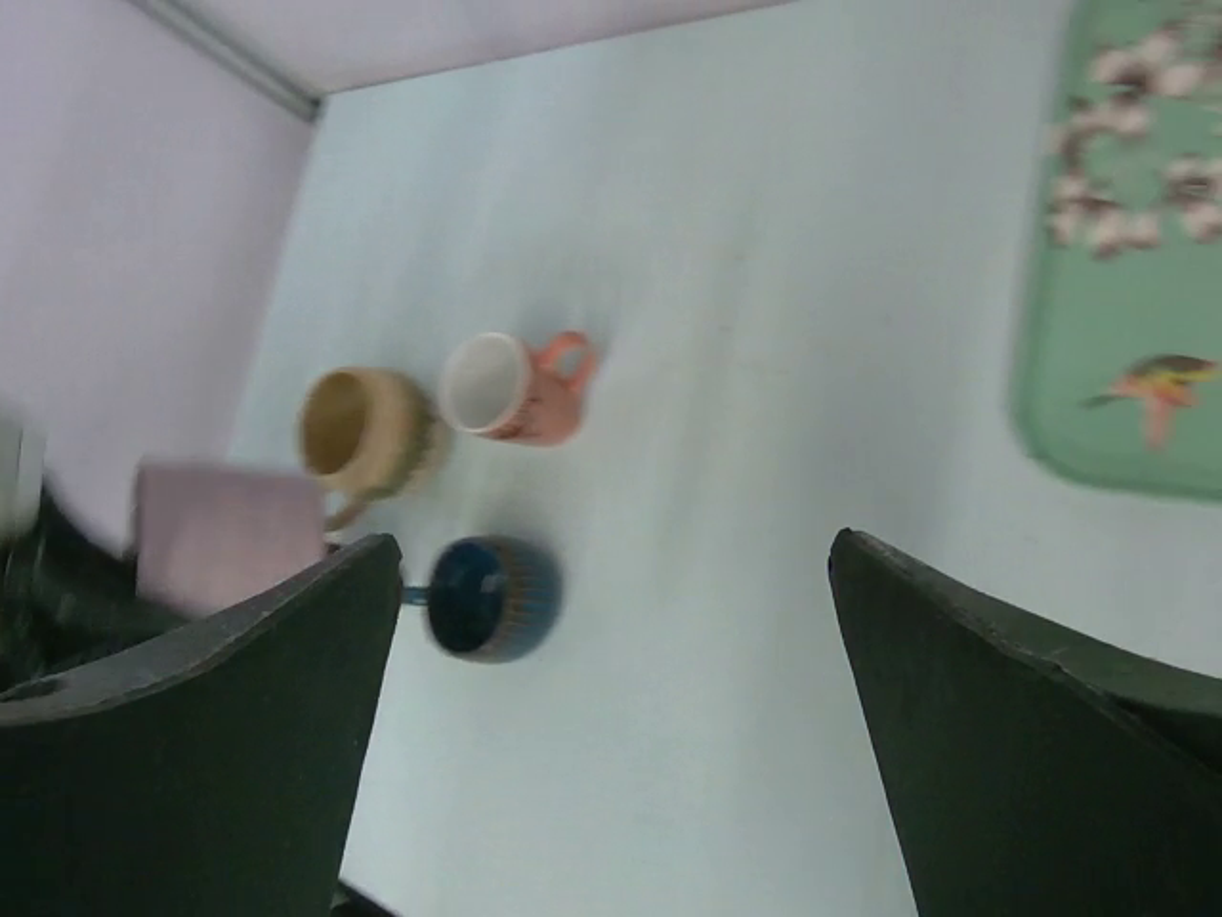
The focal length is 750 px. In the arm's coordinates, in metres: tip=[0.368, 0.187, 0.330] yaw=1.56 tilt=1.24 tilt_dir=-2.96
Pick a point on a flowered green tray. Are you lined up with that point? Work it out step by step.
Flowered green tray: pixel (1117, 405)
Going straight down, the gripper lands at: (907, 639)
Gap right in the image ≈ 0.117 m
Gap up in the image ≈ 0.110 m
Image right, in the arm's axes = (cos(yaw), sin(yaw)) = (cos(1.56), sin(1.56)) = (0.011, 1.000)
Image up, in the arm's axes = (-sin(yaw), cos(yaw)) = (-1.000, 0.011)
Move = gap right × image right + gap up × image up = 0.117 × (0.011, 1.000) + 0.110 × (-1.000, 0.011) = (-0.109, 0.118) m
New position = tip + move = (0.368, 0.187) + (-0.109, 0.118) = (0.259, 0.305) m
Length of the move = √((-0.109)² + 0.118²) = 0.161 m
Lined up (within 0.02 m)? 0.161 ≥ 0.02, so no
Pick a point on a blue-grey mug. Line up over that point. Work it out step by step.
Blue-grey mug: pixel (482, 616)
Going straight down, the gripper lands at: (907, 639)
Gap right in the image ≈ -0.290 m
Gap up in the image ≈ 0.028 m
Image right, in the arm's axes = (cos(yaw), sin(yaw)) = (cos(1.56), sin(1.56)) = (0.011, 1.000)
Image up, in the arm's axes = (-sin(yaw), cos(yaw)) = (-1.000, 0.011)
Move = gap right × image right + gap up × image up = -0.290 × (0.011, 1.000) + 0.028 × (-1.000, 0.011) = (-0.031, -0.290) m
New position = tip + move = (0.368, 0.187) + (-0.031, -0.290) = (0.337, -0.103) m
Length of the move = √((-0.031)² + (-0.290)²) = 0.292 m
Lined up before the move (within 0.02 m)? 0.292 ≥ 0.02, so no
